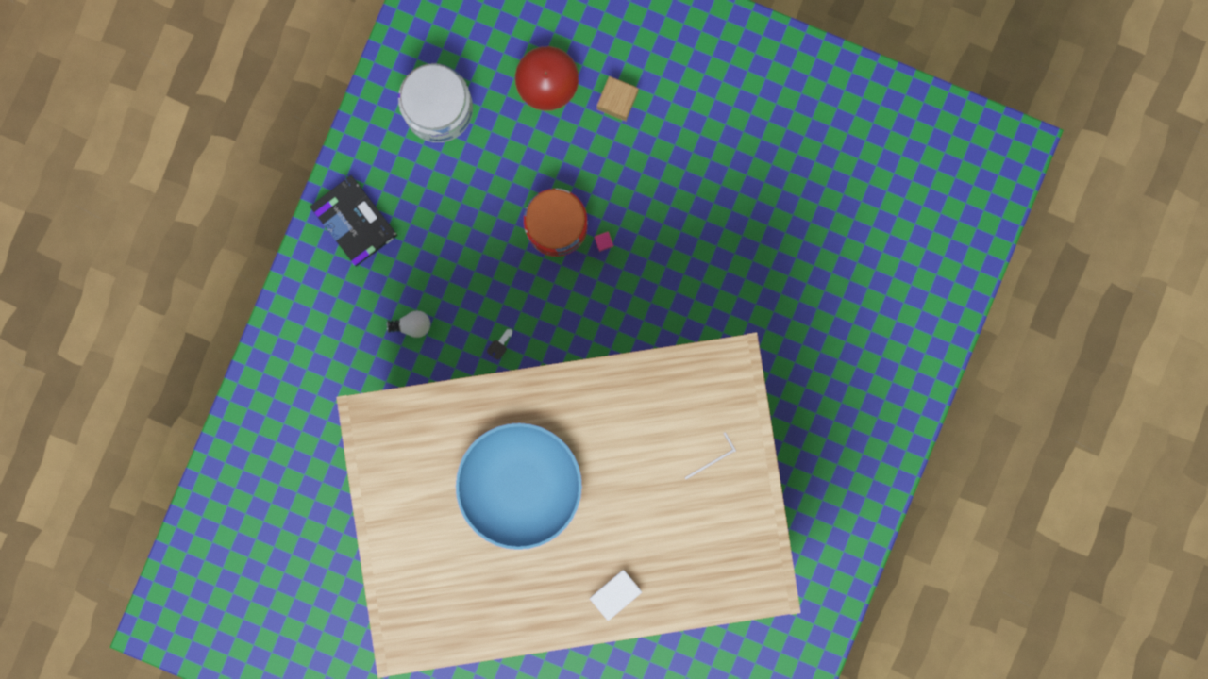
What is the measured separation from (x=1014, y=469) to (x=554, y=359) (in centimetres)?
108.8

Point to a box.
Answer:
(353, 221)

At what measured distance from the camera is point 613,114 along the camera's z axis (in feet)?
10.153

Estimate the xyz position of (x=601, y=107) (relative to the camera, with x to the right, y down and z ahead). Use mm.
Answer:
(-3, -289, 3075)

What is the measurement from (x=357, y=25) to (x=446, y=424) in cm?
154.4

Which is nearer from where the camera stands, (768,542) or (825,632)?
(768,542)

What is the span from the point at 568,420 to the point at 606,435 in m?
0.042

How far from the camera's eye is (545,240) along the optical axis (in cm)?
301.1

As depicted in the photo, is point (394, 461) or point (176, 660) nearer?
point (394, 461)

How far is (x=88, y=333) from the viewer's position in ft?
12.840

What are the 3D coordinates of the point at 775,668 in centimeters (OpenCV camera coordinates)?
(21.3, 40.9, 307.9)

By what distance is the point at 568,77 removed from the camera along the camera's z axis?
305.1cm

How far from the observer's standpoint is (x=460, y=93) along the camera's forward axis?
3009 mm

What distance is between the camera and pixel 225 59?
3935mm

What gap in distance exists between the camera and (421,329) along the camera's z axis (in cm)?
307.0

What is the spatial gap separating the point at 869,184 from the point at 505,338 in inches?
19.54

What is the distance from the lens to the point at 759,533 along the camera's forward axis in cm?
252.3
